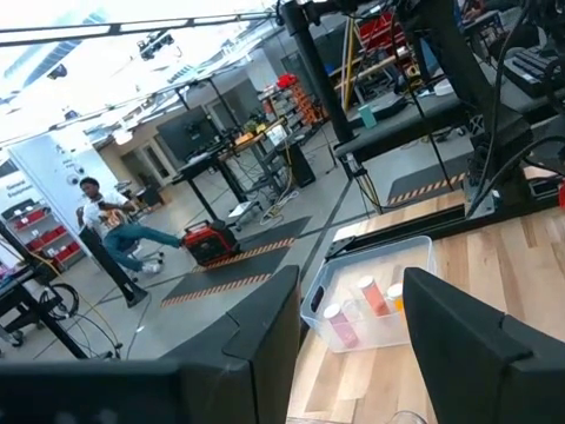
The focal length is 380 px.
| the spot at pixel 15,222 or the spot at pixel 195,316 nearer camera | the spot at pixel 195,316 |
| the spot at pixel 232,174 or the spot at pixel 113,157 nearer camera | the spot at pixel 232,174 |
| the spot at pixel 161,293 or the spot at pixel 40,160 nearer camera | the spot at pixel 161,293 |
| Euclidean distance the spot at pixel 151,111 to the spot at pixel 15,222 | 2.13 m |
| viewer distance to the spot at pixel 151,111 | 5.46 m |
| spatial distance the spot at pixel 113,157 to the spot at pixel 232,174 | 1.93 m |
